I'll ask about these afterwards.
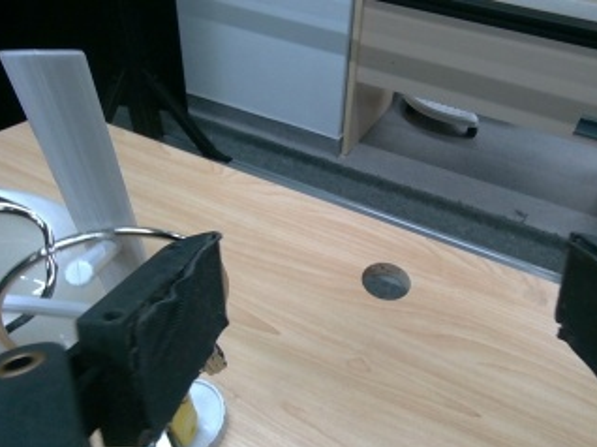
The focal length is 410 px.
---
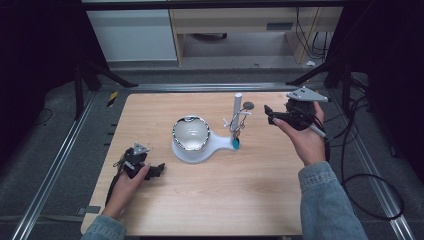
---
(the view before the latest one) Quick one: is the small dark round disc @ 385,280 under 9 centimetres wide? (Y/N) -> Y
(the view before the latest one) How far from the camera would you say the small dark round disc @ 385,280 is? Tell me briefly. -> Somewhere near 41.0 centimetres.
